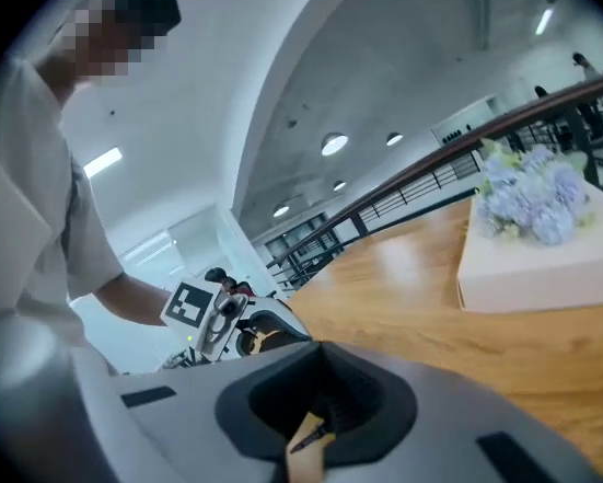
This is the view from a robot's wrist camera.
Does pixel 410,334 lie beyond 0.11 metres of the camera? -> Yes
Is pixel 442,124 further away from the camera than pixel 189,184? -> Yes
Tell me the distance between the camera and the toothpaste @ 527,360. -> I can't tell, because I don't see any toothpaste.
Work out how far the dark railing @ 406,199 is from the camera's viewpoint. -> Approx. 5.1 metres
